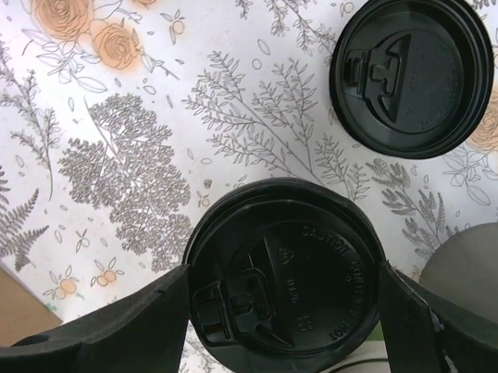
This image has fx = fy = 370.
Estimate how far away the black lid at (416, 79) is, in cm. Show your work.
True size ≈ 9.2 cm
Edges: (329, 79), (491, 79)
Apparent size = 491 − 329 = 162 px
Distance = focal length × true size / apparent size = 370 × 9.2 / 162 = 21.0 cm
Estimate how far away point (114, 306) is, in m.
0.099
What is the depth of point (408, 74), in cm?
20.9
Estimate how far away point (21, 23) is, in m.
0.236
